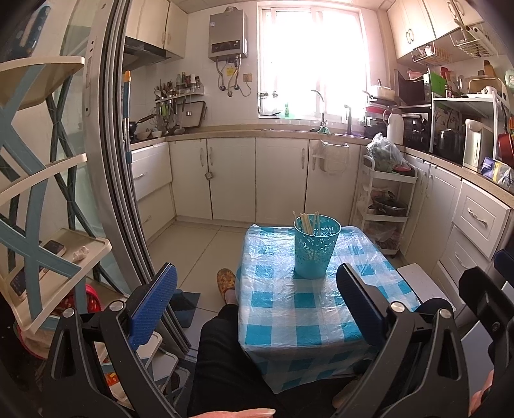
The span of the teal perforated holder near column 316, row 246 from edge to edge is 4.4 inches.
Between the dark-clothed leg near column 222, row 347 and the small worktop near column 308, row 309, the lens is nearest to the dark-clothed leg.
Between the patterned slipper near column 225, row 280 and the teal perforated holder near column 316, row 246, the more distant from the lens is the patterned slipper.
